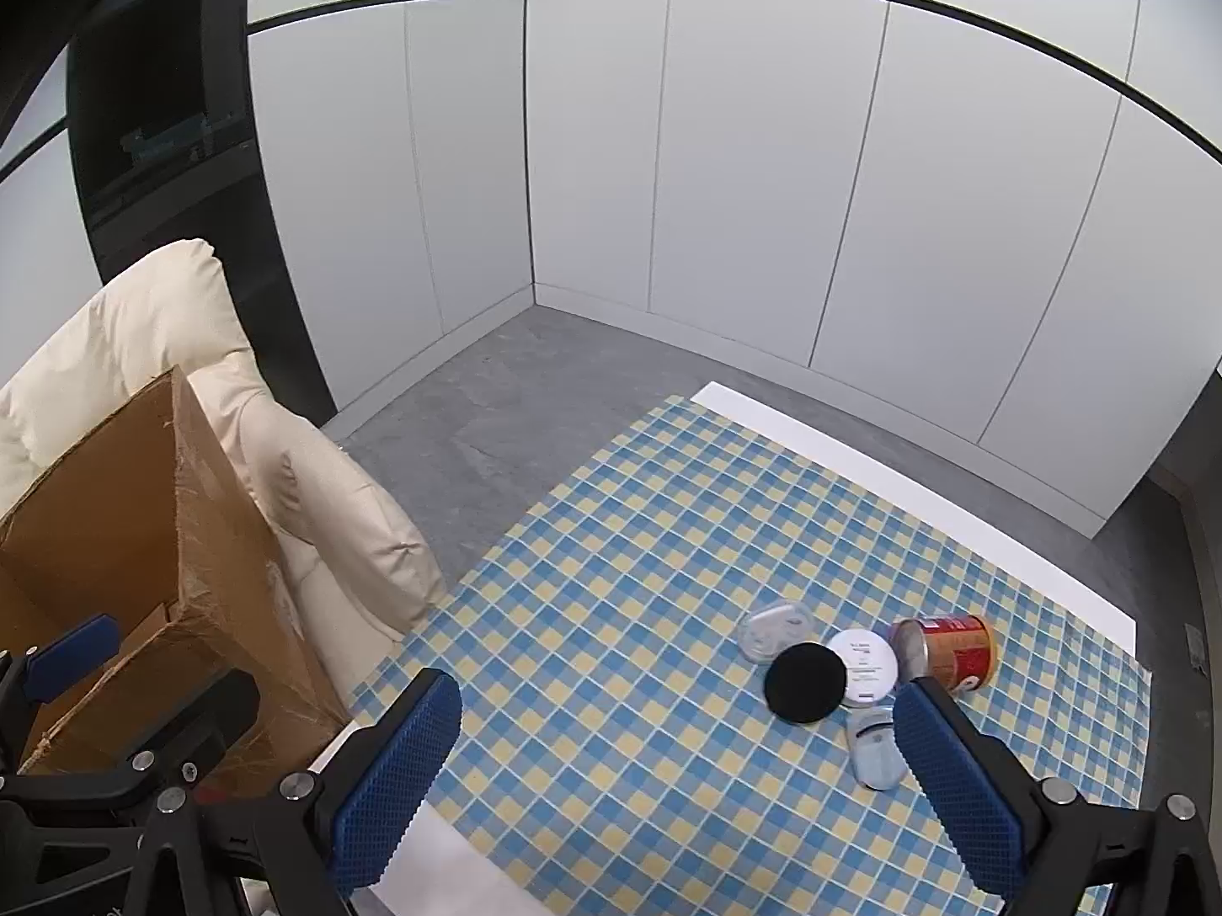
[request] If this photo were mirrored left to right, would the white round lid end up on the right half?
[A] no
[B] yes
[reply] A
[request] On which side should I place a label so it sits over the black disc, left or right?
[A] right
[B] left
[reply] A
